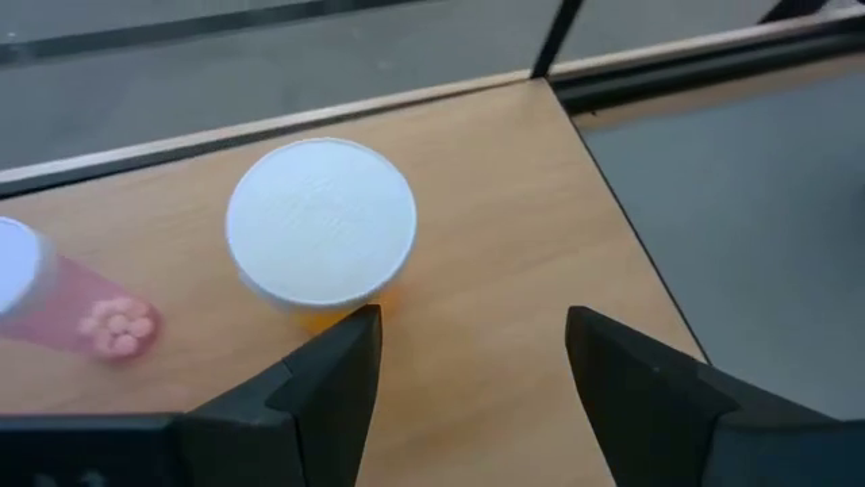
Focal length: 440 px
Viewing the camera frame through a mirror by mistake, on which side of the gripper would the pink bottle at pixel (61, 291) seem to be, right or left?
right
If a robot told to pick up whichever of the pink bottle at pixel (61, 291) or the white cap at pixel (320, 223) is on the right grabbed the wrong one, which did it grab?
the pink bottle
